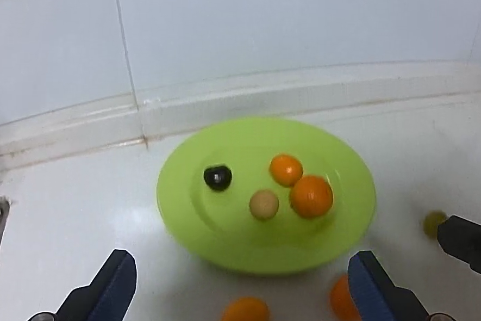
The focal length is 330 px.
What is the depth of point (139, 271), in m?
0.274
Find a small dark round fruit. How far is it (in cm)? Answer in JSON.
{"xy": [217, 177], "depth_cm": 32.9}
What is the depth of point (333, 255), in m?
0.264
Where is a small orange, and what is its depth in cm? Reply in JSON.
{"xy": [310, 196], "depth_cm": 29.3}
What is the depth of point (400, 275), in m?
0.264
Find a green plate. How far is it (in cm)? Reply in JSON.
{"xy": [213, 223], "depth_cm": 30.6}
